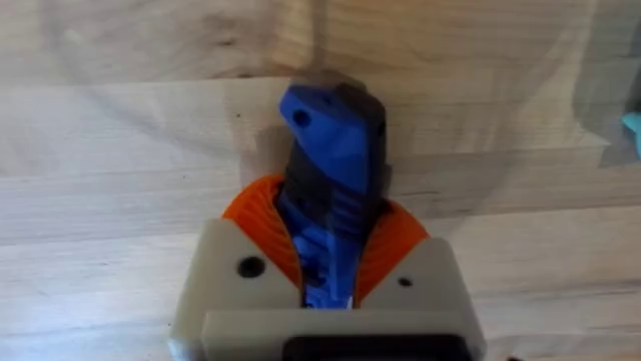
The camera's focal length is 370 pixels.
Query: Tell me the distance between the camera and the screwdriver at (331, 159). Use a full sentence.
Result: The distance from the camera to the screwdriver at (331, 159) comes out to 16.2 cm.
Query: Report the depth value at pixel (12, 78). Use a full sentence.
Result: By my estimate, pixel (12, 78) is 15.4 cm from the camera.
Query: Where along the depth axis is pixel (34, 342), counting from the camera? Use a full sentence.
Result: The range from the camera to pixel (34, 342) is 26.1 cm.
